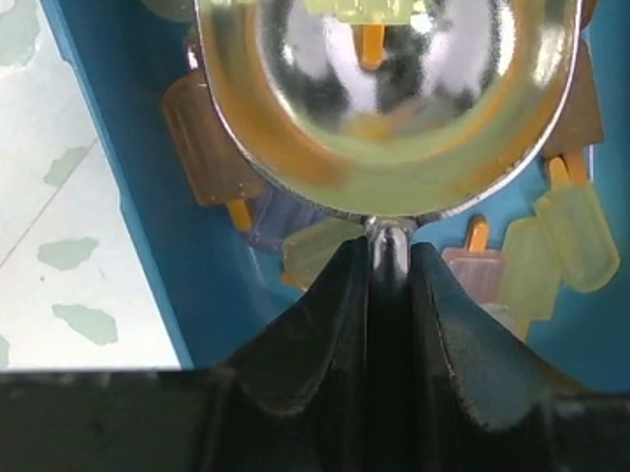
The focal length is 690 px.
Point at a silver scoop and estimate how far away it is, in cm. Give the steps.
Position in the image: (392, 146)
Endpoints: (199, 25), (576, 25)
Size in pixels = 576 − 199 = 377 px
Physical size ≈ 6.1 cm
Depth = focal length × physical size / size in pixels = 690 × 6.1 / 377 = 11.2 cm
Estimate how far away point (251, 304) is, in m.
0.161
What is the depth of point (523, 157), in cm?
11.8
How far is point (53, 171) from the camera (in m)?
0.154
